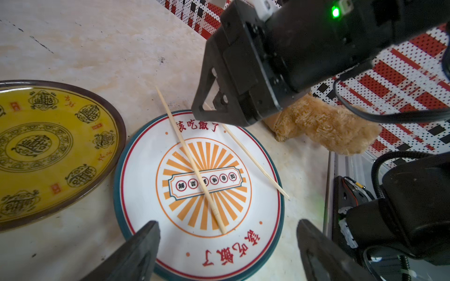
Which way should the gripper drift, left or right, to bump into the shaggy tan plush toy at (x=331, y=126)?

right

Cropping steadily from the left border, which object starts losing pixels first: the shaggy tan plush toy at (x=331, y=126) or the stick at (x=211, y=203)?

the stick

